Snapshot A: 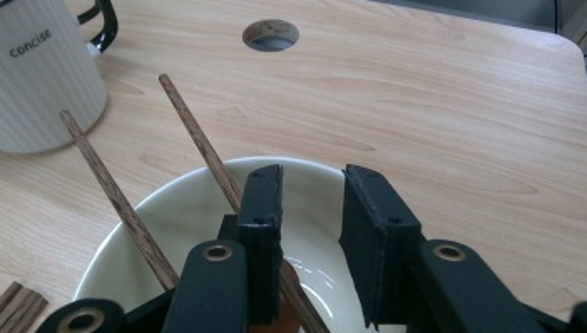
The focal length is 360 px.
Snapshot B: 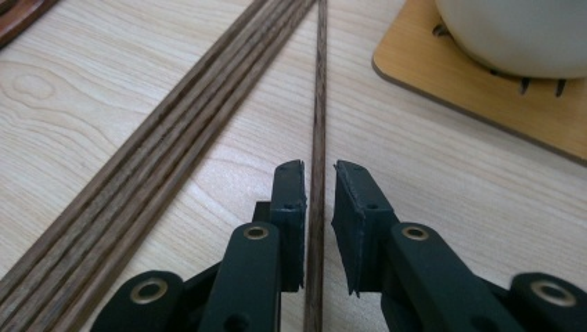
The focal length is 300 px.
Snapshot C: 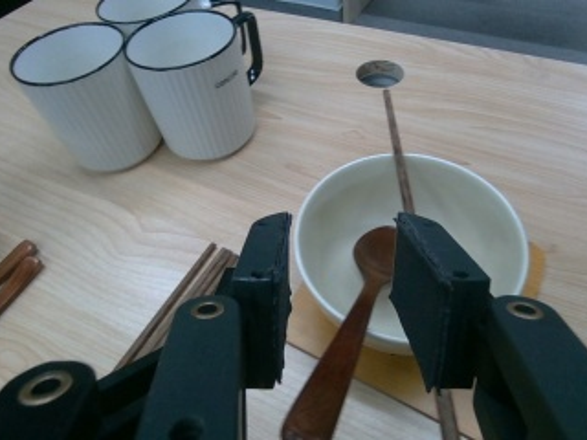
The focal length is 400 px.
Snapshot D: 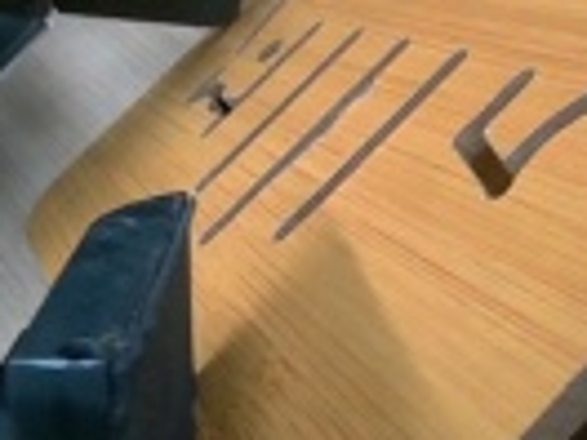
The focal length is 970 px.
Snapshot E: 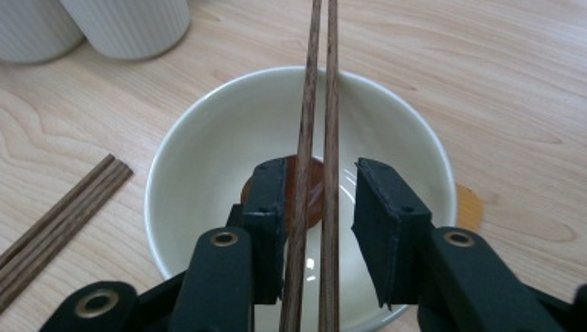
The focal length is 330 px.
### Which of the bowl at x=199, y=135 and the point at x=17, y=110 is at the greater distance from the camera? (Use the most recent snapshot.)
point at x=17, y=110

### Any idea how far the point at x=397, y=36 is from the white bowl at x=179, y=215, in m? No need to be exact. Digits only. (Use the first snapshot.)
0.26

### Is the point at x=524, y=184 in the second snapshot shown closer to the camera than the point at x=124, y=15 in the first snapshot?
Yes.

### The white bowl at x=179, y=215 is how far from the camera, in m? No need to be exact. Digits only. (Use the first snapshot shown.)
0.14

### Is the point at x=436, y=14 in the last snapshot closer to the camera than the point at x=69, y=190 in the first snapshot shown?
No.

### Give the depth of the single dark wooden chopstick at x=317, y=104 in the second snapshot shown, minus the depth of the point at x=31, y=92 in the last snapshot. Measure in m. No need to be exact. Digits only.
-0.11

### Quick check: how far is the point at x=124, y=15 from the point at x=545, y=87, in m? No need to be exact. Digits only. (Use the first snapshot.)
0.36

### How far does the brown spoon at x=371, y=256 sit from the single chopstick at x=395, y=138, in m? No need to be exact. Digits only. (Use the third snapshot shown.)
0.15

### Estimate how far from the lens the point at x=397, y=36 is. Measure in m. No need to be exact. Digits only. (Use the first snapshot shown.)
0.32

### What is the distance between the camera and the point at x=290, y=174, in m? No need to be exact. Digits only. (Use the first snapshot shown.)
0.15

